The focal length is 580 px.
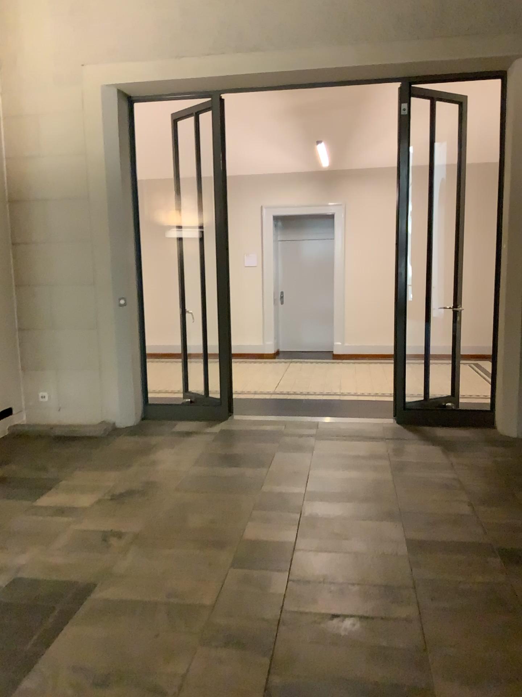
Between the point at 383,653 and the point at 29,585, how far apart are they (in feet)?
5.57

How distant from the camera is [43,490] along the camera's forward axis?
13.1 feet

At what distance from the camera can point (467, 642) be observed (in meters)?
2.31

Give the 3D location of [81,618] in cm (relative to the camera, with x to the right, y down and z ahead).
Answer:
(-79, 122, 256)

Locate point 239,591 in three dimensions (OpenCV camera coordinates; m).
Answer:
(-0.10, 1.17, 2.72)

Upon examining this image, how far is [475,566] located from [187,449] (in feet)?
8.34

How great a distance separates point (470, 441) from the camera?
4785mm

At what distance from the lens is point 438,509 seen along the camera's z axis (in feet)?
11.6

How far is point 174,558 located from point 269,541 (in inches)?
20.7

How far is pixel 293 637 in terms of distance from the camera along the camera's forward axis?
238cm

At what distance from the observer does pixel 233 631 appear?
2.43 metres

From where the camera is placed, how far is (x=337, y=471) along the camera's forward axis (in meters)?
4.21

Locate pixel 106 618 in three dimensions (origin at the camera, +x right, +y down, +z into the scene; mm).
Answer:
(-678, 1219, 2547)

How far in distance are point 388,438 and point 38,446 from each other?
2982mm

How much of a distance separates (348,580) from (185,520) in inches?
44.3

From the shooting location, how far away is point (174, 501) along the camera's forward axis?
3762 mm

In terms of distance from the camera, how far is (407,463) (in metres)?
4.34
